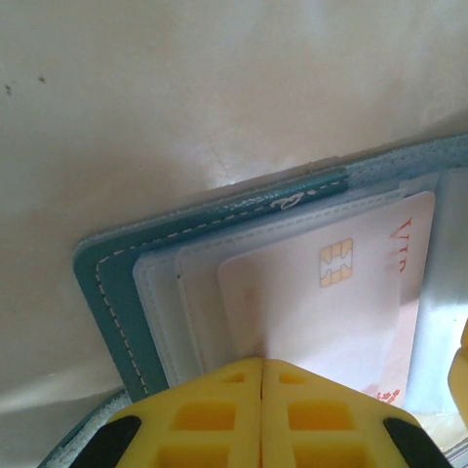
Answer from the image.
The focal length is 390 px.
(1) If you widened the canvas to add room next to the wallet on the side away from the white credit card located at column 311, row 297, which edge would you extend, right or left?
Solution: Left.
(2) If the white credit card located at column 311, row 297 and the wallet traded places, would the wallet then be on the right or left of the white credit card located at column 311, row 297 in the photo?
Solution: Right.
